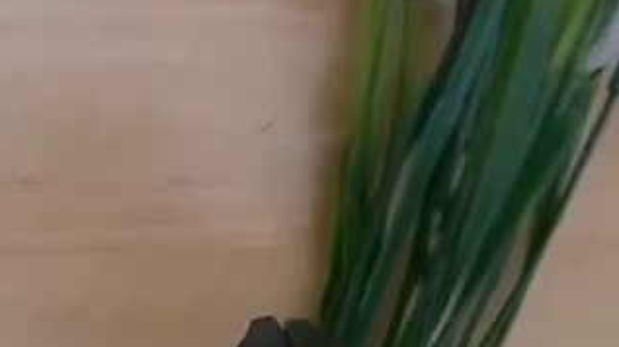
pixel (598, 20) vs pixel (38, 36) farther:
pixel (598, 20)
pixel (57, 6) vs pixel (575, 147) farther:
pixel (575, 147)
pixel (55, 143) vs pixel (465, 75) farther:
pixel (465, 75)
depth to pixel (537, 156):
14.2 cm
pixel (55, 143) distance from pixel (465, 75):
8.1 cm
